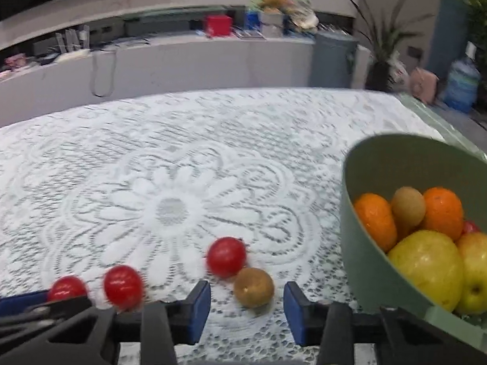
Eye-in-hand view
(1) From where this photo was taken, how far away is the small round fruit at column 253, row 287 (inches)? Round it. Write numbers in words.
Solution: Seven inches.
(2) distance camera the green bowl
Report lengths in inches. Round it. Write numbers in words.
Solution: Nine inches.
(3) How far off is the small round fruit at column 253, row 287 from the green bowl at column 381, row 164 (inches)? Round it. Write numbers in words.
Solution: Six inches.
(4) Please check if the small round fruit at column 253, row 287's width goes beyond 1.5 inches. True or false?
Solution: False.
